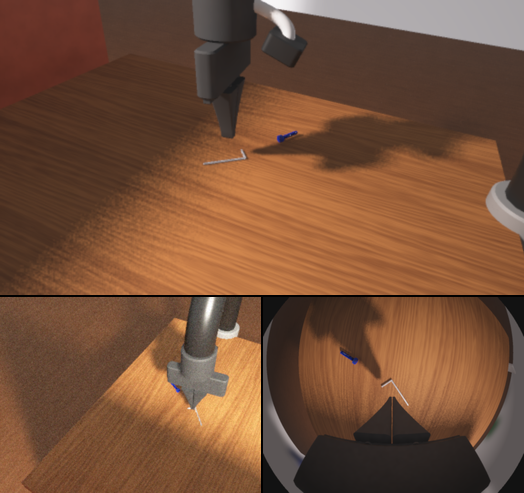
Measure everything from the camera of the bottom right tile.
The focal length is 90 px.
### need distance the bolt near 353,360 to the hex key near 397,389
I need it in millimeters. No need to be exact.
90

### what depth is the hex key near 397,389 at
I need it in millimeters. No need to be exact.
157

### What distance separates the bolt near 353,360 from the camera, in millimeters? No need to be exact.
126

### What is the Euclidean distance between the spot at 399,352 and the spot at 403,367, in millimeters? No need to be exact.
27

